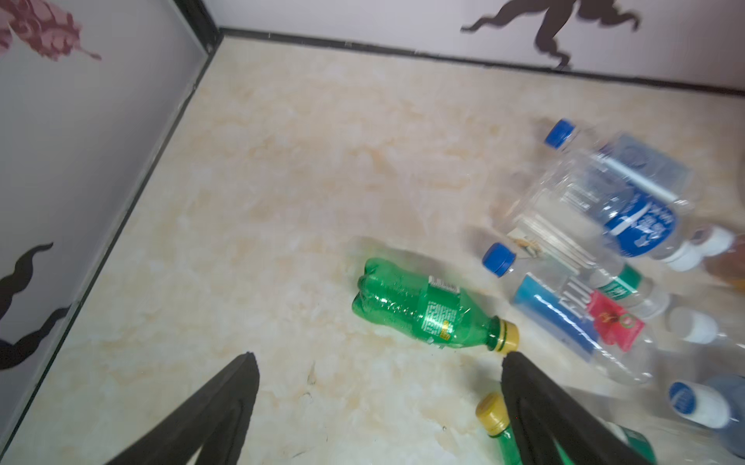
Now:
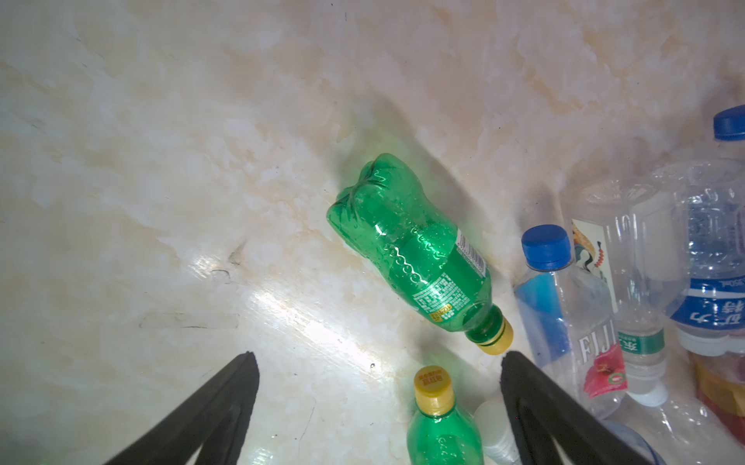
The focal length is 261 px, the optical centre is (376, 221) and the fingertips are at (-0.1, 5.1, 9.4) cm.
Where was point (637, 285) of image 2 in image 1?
[571, 247]
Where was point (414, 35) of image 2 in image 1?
[362, 202]
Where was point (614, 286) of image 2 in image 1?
[559, 256]
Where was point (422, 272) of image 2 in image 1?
[417, 309]
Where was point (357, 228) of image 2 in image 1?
[375, 311]
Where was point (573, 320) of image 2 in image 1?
[547, 292]
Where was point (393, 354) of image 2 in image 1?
[455, 408]
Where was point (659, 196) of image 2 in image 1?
[542, 193]
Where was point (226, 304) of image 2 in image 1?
[315, 421]
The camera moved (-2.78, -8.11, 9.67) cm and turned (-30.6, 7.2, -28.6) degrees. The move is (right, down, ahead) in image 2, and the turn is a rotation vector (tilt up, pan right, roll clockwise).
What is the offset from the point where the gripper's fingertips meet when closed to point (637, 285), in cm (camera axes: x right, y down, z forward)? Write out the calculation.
Same point in image 1: (571, 247)
Lens distortion: small
With the camera's turn undone = (571, 247) rotated by (30.6, -7.2, 28.6) degrees = (525, 191)
Disparity in x = 525 - 637 = -112 px
Pixels from centre = 525 - 376 = 149 px
Depth = (focal length · move right - pixels from centre · move ahead) / disparity = (261 · (-2.78) - 149 · 9.67) / (-112) = (-725.58 - 1440.83) / (-112) = -2166.41 / (-112) = 19.3 cm
Right of the camera ≈ 19.3 cm
Down from the camera ≈ 4.5 cm
Offset = (right, down, depth) - fingertips = (19.3, 4.5, 19.3) - (-0.1, 5.1, 9.4) = (19.4, -0.6, 9.9) cm
If I closed now, would that point be between the fingertips? no
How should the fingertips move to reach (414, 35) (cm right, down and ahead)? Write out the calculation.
Same point in image 1: (362, 202)
Lens distortion: small
With the camera's turn undone = (362, 202) rotated by (30.6, -7.2, 28.6) degrees = (376, 30)
Disparity in x = 376 - 414 = -38 px
Pixels from centre = 376 - 376 = 0 px
Depth = (focal length · move right - pixels from centre · move ahead) / disparity = (261 · (-2.78) - 0 · 9.67) / (-38) = (-725.58 - 0) / (-38) = -725.58 / (-38) = 19.1 cm
Right of the camera ≈ 2.8 cm
Down from the camera ≈ -12.8 cm
Offset = (right, down, depth) - fingertips = (2.8, -12.8, 19.1) - (-0.1, 5.1, 9.4) = (2.9, -17.9, 9.7) cm
If I closed now, would that point be between the fingertips? no
